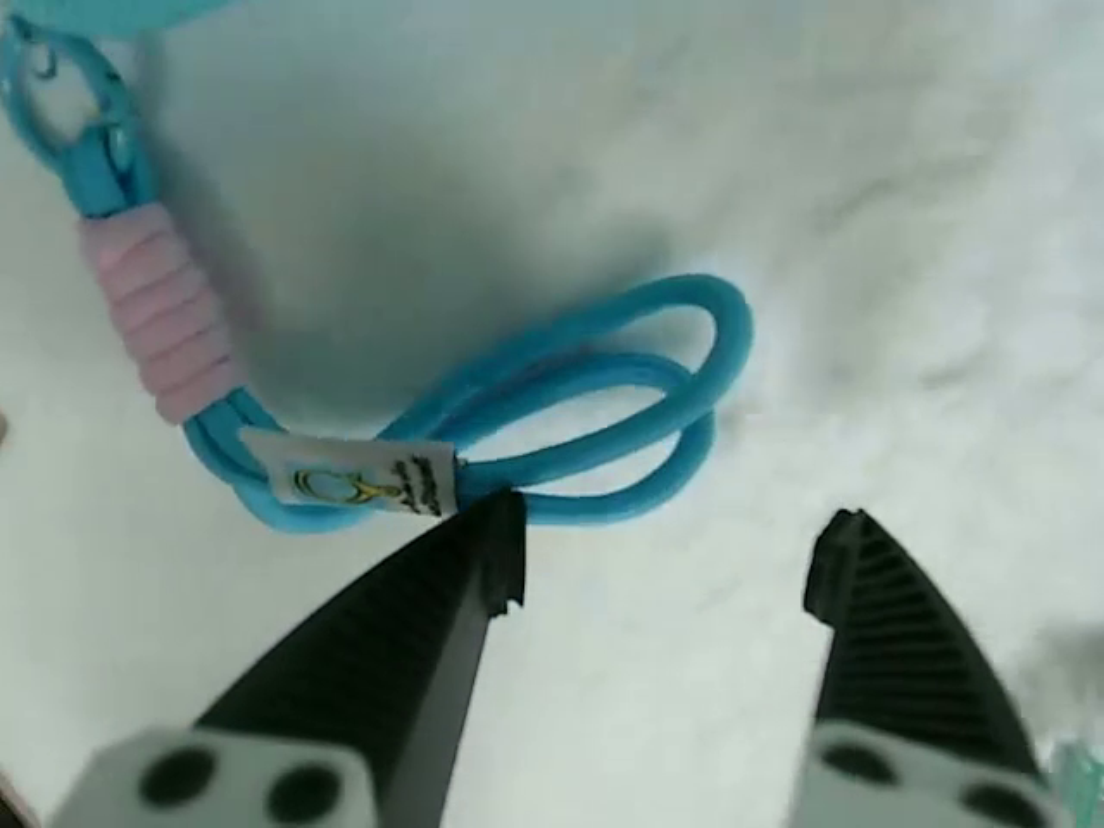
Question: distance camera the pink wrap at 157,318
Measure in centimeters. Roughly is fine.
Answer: 13 centimeters

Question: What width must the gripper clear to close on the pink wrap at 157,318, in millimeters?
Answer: 17 millimeters

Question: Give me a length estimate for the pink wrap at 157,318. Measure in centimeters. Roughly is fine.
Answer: 3 centimeters

